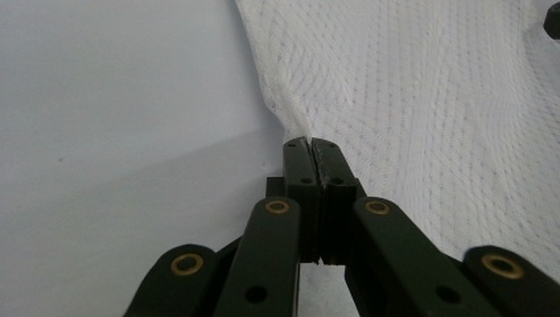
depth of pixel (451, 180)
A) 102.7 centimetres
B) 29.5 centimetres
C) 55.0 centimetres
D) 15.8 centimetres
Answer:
D
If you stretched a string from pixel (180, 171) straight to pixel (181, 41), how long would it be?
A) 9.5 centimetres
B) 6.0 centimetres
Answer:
B
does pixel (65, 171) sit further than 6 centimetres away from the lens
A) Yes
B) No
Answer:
A
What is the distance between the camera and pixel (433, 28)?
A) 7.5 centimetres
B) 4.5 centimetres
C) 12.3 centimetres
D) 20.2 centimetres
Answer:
D
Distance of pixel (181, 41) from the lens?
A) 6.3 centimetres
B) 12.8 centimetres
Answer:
B
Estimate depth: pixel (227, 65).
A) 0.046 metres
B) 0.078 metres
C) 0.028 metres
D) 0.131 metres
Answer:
D
